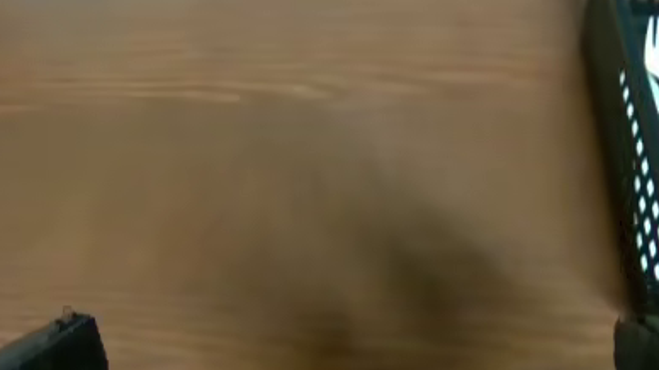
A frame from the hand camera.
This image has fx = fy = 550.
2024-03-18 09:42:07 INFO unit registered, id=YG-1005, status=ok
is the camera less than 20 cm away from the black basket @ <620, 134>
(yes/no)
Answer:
no
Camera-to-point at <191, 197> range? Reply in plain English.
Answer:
Depth: 35.3 cm.
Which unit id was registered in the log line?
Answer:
YG-1005
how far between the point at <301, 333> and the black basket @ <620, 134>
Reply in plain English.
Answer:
Approximately 20.8 cm.
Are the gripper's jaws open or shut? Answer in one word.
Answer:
open
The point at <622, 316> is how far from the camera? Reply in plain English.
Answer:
About 27.8 cm.
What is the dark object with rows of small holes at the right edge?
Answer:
a black basket
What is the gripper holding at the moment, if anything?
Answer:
nothing
